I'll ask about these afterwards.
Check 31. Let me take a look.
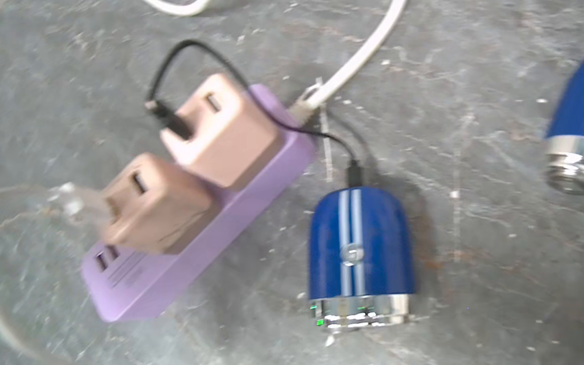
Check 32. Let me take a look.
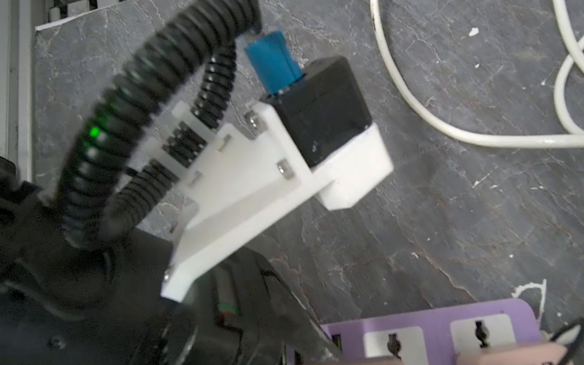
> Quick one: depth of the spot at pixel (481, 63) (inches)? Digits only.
10.5
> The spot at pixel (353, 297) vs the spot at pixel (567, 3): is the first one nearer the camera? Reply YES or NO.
YES
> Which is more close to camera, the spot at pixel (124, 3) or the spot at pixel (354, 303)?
spot at pixel (354, 303)
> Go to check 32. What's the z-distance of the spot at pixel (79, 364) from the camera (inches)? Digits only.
4.4
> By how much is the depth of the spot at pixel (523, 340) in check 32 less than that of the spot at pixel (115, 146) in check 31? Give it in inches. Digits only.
5.2
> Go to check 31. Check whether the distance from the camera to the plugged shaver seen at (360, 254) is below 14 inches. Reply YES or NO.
YES
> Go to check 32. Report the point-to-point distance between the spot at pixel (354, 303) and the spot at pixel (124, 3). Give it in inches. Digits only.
13.0
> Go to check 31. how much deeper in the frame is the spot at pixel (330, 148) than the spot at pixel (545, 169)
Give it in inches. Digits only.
2.3
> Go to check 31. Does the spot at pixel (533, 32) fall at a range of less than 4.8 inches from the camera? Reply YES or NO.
NO
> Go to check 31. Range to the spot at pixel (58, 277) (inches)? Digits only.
11.4
